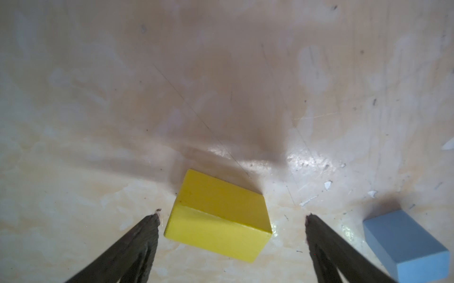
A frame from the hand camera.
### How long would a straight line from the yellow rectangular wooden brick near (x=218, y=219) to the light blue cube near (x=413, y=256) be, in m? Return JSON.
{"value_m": 0.128}

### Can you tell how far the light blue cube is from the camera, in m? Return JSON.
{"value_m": 0.101}

